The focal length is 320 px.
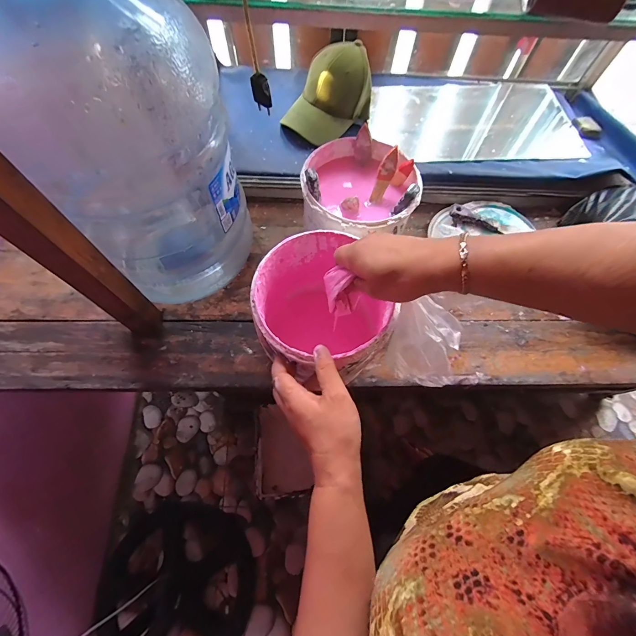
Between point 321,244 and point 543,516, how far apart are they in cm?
36.0

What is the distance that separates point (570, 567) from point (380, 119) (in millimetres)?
997

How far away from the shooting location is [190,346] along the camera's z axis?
0.539 m

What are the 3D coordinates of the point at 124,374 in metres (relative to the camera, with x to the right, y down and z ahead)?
(-0.313, 0.091, 0.512)

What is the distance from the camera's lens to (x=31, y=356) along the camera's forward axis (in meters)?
0.515

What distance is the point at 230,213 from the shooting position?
46.3 centimetres

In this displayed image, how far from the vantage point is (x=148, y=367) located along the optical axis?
518 mm

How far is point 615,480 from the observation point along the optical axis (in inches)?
8.16

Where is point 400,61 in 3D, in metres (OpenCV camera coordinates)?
(0.231, -0.715, 0.885)

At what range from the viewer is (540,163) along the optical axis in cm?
65.9

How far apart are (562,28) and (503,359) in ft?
1.531

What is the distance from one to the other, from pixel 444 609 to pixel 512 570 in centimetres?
5.5

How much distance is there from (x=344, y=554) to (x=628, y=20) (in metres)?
0.714

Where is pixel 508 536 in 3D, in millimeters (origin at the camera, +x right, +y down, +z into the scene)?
(136, 156, 226)

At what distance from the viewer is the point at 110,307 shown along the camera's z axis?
0.460 metres

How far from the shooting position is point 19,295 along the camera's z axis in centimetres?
55.1

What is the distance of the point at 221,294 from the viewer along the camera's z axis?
22.65 inches

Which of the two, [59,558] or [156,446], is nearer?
[59,558]

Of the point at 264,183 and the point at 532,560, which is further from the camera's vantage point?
the point at 264,183

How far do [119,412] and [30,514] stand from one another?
362mm

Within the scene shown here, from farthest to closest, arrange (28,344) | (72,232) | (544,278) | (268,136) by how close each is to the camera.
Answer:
(268,136), (28,344), (72,232), (544,278)

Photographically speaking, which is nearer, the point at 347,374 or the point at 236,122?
the point at 347,374

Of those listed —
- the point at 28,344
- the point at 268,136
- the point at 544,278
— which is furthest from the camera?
the point at 268,136
